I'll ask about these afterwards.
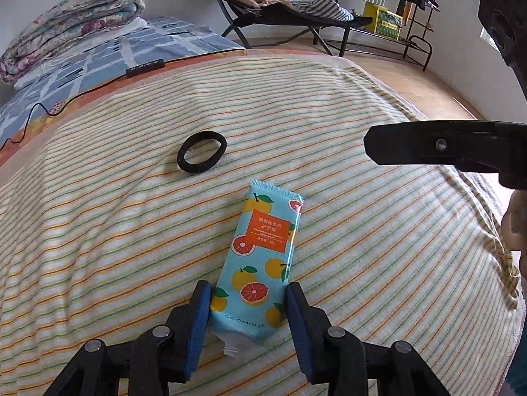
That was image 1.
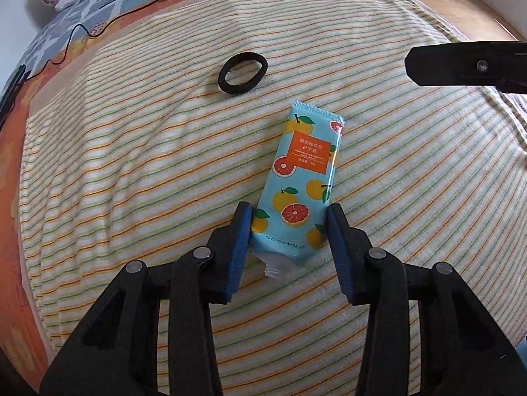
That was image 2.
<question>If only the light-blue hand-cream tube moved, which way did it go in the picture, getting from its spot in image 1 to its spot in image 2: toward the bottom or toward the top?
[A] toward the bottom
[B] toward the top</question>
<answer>B</answer>
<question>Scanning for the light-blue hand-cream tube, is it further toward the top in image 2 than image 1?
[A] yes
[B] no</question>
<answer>A</answer>
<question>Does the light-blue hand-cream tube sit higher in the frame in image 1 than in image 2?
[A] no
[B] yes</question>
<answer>A</answer>
